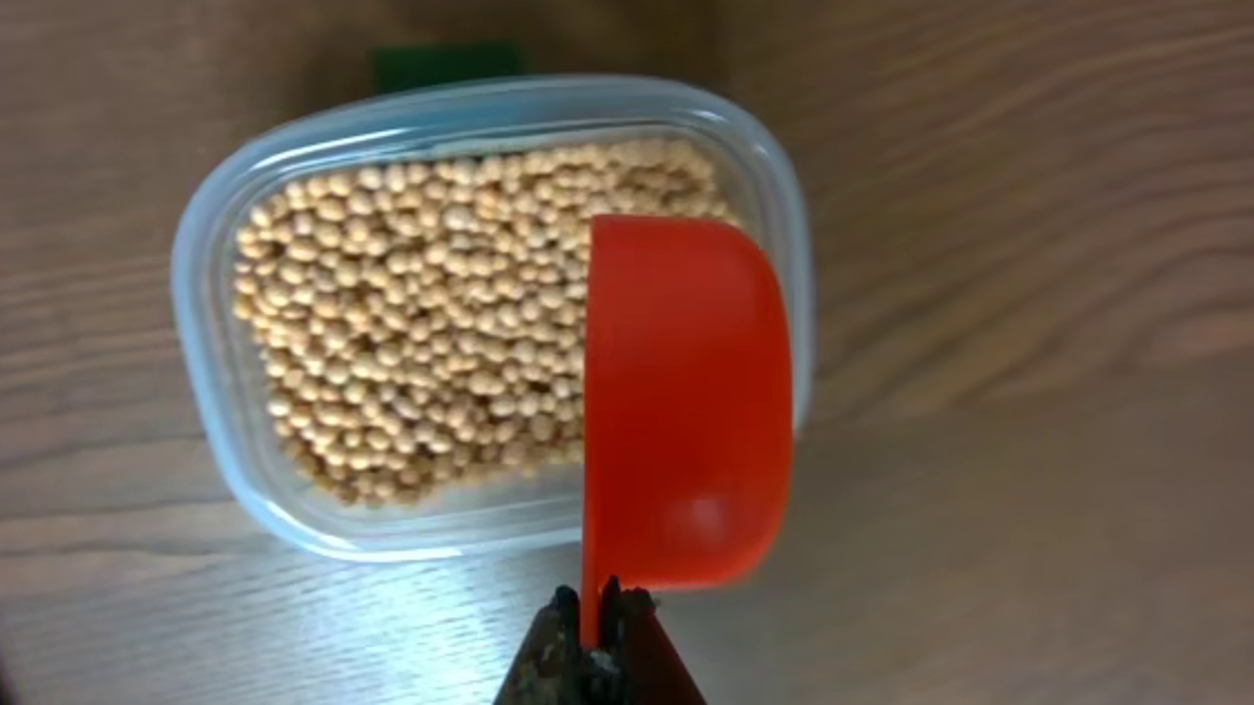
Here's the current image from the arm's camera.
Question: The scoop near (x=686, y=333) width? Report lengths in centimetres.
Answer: Best guess: 2.9 centimetres.

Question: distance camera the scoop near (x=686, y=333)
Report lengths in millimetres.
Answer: It's roughly 99 millimetres from the lens.

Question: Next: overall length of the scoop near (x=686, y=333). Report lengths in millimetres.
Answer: I make the scoop near (x=686, y=333) about 54 millimetres.

